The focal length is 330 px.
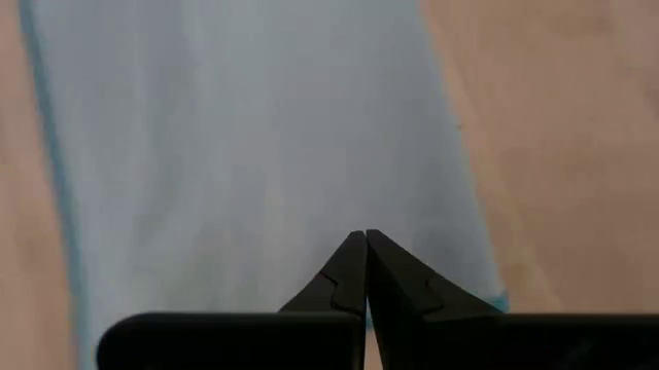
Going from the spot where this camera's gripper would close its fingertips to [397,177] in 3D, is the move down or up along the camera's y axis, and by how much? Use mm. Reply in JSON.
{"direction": "up", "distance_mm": 22}

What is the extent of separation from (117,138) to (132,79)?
0.101 ft

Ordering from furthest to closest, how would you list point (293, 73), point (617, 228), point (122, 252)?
point (122, 252) > point (293, 73) > point (617, 228)

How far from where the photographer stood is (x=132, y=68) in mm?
168

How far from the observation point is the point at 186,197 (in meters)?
0.15

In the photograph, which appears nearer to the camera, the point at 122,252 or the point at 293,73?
the point at 293,73

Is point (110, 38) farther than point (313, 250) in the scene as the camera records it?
Yes

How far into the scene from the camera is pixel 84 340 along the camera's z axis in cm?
16.8

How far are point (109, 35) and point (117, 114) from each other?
0.04 meters

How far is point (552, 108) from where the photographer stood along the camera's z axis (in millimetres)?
115

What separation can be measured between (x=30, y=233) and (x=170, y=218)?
9.4cm

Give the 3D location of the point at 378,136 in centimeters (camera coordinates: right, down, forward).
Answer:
(1.9, -2.0, 13.1)

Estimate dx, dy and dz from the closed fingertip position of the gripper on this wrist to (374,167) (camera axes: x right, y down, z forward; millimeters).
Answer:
(7, -26, 22)

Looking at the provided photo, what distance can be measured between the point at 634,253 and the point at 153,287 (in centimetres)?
19.1

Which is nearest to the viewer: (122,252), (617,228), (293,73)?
(617,228)

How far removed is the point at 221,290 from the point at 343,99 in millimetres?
99

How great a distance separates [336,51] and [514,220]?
0.10 metres

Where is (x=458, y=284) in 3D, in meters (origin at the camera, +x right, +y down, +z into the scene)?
(0.047, 0.035, 0.120)

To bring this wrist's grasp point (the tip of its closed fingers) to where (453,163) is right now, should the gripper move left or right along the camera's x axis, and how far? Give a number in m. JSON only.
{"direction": "right", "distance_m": 0.035}

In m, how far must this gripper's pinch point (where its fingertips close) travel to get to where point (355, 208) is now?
0.03

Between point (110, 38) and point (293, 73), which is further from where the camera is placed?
point (110, 38)

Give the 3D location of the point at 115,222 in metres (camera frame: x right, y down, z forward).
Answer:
(-0.108, 0.018, 0.166)

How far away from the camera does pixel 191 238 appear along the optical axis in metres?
0.15

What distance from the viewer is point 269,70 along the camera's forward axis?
14.6 cm

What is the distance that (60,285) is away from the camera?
0.573 feet

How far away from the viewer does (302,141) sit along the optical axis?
140 mm

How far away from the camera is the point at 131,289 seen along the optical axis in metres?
0.16
